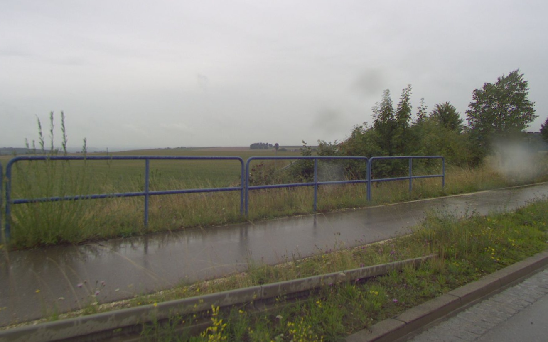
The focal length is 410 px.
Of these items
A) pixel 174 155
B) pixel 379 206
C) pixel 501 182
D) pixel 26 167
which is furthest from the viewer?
pixel 501 182

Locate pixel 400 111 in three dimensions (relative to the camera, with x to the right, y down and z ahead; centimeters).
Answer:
(488, -222, 1625)

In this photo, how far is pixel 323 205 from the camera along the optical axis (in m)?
9.22

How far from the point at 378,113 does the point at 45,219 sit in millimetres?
13383

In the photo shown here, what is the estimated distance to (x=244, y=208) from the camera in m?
8.02

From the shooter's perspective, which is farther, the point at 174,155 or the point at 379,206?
the point at 379,206

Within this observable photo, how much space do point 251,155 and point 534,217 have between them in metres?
5.47

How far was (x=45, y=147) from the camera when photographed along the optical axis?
18.3 feet

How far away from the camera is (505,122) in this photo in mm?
26820

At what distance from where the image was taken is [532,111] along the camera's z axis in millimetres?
27718

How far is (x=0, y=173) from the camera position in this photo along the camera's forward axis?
5.18m

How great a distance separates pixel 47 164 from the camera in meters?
5.65

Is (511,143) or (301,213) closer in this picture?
(301,213)

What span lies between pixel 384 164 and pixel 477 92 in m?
16.7

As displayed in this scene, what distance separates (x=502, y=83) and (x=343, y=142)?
1399cm

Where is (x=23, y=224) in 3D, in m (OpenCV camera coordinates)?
(-3.27, 0.67, 5.23)

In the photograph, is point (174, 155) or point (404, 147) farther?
point (404, 147)

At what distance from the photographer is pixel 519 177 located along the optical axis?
17.3 metres

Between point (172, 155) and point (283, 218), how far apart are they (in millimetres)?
2843

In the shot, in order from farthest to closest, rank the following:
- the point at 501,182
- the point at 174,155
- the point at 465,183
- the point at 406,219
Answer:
1. the point at 501,182
2. the point at 465,183
3. the point at 406,219
4. the point at 174,155

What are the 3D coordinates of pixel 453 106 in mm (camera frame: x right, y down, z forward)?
(19990, -6927, 47177)

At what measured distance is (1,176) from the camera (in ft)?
16.9

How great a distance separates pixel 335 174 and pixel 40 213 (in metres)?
13.5
